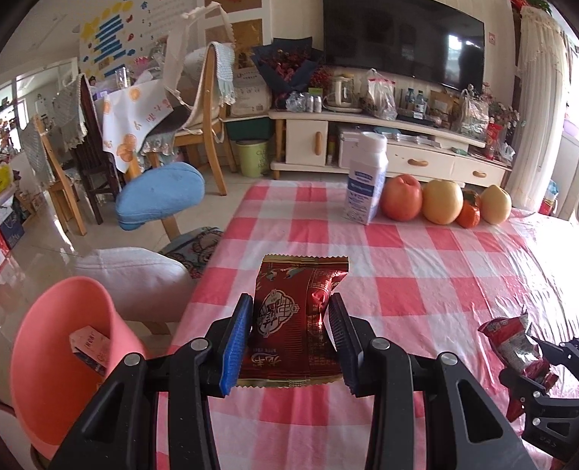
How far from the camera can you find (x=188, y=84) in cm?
105.3

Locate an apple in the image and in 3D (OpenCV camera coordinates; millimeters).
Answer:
[401, 197], at (170, -58, 325)

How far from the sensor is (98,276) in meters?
0.266

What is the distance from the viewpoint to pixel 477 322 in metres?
0.195

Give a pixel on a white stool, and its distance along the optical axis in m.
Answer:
(140, 279), 0.280 m

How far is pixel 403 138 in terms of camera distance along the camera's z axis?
126.1cm

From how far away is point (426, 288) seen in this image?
0.245 meters

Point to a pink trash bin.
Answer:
(60, 354)

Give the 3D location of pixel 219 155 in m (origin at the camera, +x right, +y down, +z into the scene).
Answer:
(-0.505, -0.578, 1.577)

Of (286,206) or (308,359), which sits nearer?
(308,359)

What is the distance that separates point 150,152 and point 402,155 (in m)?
1.509

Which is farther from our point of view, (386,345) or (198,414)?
(386,345)

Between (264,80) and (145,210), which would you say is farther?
(264,80)

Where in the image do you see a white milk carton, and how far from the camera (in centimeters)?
(366, 180), 30.6 centimeters

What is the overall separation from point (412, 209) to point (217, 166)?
114.7 centimetres

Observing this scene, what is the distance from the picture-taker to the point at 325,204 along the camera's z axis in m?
0.397

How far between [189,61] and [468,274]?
1559 mm

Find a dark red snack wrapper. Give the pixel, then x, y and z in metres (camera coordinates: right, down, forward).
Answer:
(292, 305), at (0.001, 0.032, 0.103)

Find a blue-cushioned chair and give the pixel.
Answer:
(159, 195)

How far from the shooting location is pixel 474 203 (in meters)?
0.320

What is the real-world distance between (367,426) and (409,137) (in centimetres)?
153.6

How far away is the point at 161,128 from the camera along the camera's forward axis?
108.7cm

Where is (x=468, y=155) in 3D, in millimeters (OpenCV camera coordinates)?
(1204, -549, 1170)
